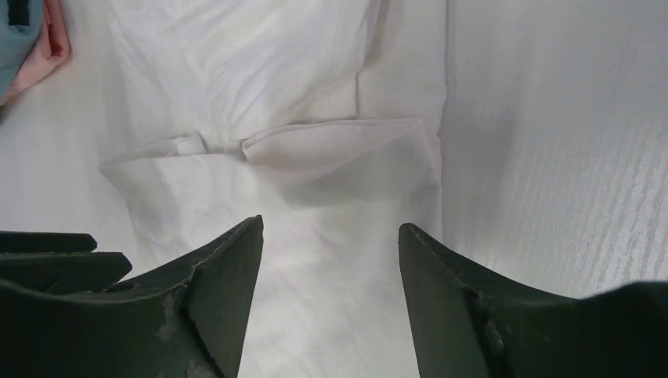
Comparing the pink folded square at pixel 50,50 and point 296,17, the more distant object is the pink folded square at pixel 50,50.
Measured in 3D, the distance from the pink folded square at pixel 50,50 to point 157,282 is 0.334m.
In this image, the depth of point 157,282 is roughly 0.078m.
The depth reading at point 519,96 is 0.143m.
